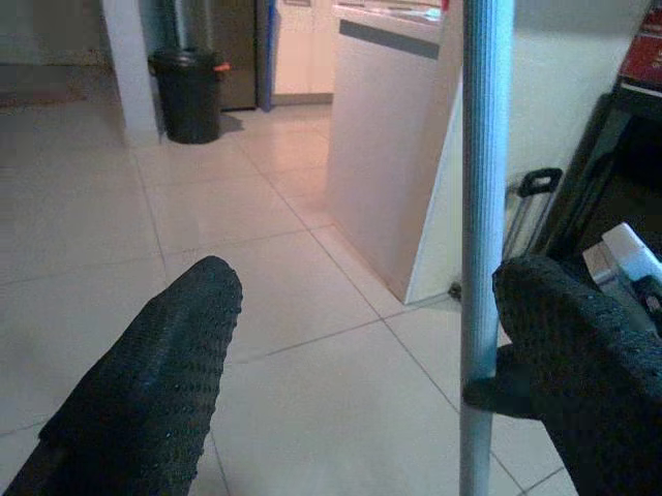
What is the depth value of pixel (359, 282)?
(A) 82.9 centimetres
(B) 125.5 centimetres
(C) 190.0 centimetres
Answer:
(B)
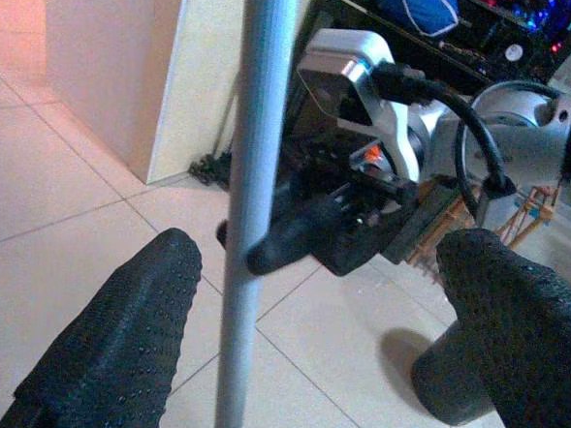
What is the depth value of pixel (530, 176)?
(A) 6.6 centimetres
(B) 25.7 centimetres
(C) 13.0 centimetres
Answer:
(B)
